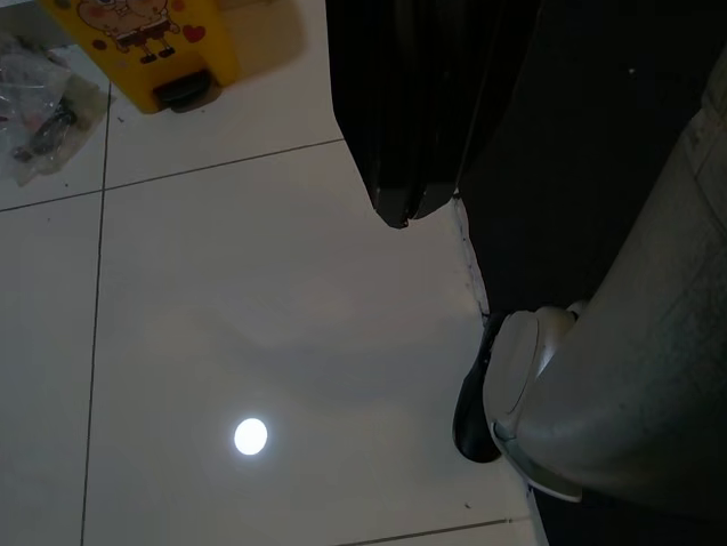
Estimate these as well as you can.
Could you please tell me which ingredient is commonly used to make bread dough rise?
Yeast
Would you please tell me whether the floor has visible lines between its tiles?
Yes, it does.
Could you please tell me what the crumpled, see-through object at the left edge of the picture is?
A clear plastic bag
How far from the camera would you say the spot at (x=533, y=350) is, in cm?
approximately 29.3 centimeters
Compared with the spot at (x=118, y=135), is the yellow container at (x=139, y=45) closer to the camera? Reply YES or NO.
YES
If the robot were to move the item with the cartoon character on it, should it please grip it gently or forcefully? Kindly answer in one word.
Gently
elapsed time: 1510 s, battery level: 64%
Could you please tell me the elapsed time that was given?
1510 s
